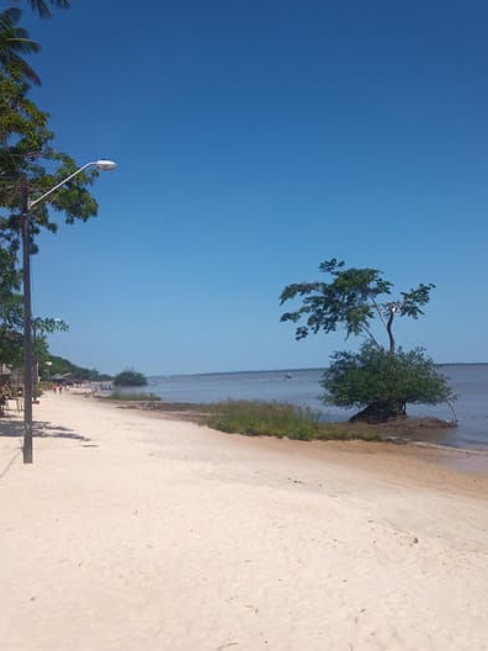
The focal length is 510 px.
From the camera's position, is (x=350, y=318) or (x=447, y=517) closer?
(x=447, y=517)

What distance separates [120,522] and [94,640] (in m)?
2.70

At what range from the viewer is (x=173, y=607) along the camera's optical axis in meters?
4.23

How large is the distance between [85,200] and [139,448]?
6.64 metres

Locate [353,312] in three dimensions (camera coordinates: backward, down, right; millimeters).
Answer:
(-26501, -656, 5751)

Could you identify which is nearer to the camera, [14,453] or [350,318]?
[14,453]

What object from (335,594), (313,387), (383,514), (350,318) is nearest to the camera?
(335,594)

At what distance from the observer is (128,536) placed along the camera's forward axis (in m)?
5.84

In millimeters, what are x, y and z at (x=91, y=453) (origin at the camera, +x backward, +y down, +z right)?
(-11941, 3018, -3579)

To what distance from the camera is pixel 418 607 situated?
165 inches

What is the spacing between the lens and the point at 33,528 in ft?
20.0

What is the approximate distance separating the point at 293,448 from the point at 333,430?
356 centimetres

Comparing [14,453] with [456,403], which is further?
[456,403]

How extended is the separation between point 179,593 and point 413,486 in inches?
291

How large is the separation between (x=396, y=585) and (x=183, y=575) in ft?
6.66

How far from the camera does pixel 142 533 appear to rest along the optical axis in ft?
19.6

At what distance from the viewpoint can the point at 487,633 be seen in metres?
3.81

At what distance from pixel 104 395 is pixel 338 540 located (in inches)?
2383

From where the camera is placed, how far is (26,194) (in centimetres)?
1017

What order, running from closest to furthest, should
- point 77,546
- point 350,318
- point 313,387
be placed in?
1. point 77,546
2. point 350,318
3. point 313,387

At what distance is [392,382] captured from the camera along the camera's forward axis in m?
24.1

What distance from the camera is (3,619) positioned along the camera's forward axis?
3.98m

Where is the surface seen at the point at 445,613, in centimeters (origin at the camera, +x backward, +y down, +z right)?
(-411, 241, 169)
